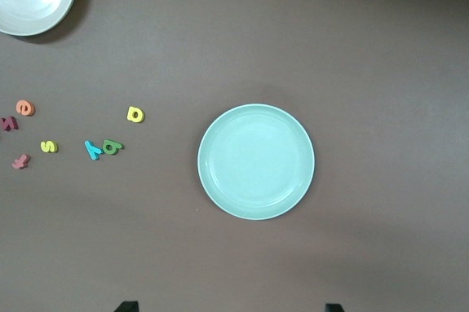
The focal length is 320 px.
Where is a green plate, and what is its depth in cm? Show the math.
Pixel: (257, 162)
Edge pixels: (197, 162), (315, 162)
Apparent size = 315 - 197 = 118 px
Real size ≈ 20.1 cm
Depth = focal length × real size / apparent size = 320 × 20.1 / 118 = 54.5 cm
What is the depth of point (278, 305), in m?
0.623
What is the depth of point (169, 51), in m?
0.527
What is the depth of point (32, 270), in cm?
62.5
